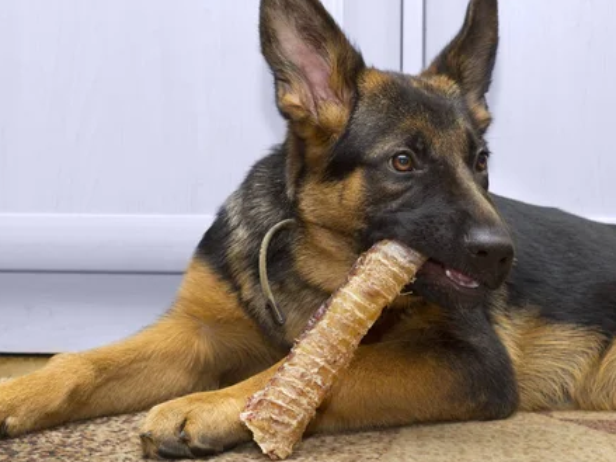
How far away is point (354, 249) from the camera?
7.70 ft

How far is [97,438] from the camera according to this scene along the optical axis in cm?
212

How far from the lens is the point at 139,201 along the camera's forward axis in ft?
11.3

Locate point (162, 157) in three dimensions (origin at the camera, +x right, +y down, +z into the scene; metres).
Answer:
(-0.51, -0.25, 3.43)

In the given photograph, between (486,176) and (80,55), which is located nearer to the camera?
(486,176)

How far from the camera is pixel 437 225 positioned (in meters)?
2.13

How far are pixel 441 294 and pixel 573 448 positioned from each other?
1.39ft

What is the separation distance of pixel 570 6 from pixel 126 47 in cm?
153

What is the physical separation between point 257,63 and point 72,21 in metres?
0.65

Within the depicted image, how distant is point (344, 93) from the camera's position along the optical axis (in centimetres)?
244

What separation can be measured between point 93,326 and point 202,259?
1071 millimetres

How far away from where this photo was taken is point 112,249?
3.41 metres

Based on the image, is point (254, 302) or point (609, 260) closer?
point (254, 302)

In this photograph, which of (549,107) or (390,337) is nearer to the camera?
(390,337)

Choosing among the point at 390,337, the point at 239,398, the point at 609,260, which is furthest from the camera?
the point at 609,260

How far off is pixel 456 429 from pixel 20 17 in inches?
81.7

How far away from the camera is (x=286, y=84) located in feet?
8.03

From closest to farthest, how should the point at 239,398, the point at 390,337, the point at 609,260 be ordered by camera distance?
the point at 239,398
the point at 390,337
the point at 609,260

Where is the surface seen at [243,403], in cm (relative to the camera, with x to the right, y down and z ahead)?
(-13, 35, 202)

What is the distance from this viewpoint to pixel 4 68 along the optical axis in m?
3.38

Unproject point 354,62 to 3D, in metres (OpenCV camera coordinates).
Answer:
(0.11, -0.42, 2.46)

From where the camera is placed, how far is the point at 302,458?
1973 mm

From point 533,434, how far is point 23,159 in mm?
2017
